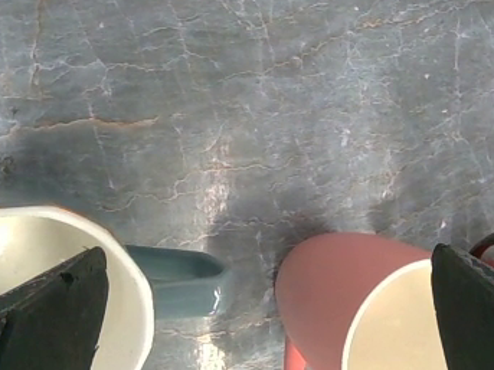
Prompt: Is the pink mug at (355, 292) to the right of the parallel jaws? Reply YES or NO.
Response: YES

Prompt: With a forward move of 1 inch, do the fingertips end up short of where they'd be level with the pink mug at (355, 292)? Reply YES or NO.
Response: YES

